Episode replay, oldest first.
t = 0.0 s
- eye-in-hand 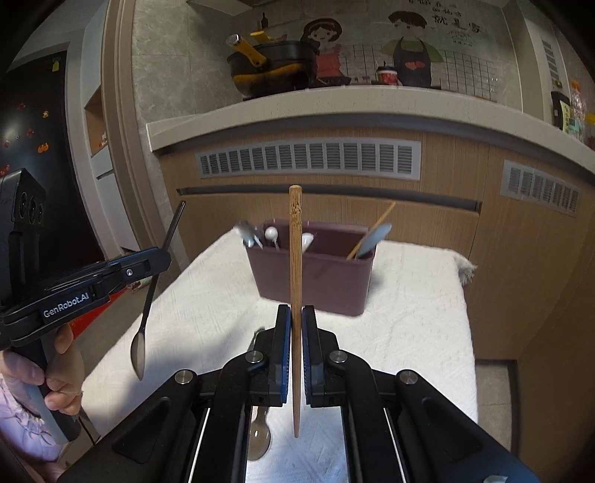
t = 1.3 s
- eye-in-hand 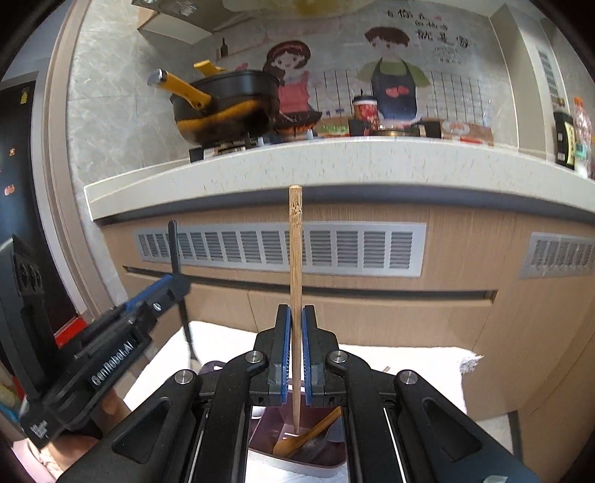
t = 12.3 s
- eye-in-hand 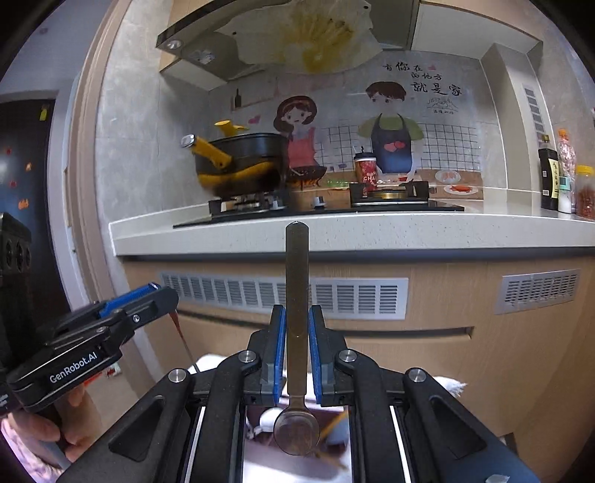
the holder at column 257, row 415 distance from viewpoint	28 cm
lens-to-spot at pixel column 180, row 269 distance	50 cm
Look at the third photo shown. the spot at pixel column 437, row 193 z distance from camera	75 cm
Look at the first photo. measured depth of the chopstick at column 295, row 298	12 cm
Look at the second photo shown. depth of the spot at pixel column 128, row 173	57 cm
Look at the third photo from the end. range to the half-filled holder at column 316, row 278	31 cm
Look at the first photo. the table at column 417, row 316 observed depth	31 cm
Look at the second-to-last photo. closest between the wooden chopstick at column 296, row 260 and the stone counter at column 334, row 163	the wooden chopstick
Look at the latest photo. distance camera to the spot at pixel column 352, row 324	40 cm
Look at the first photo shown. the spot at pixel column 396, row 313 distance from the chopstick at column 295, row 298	26 cm
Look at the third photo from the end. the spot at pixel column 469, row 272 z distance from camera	43 cm
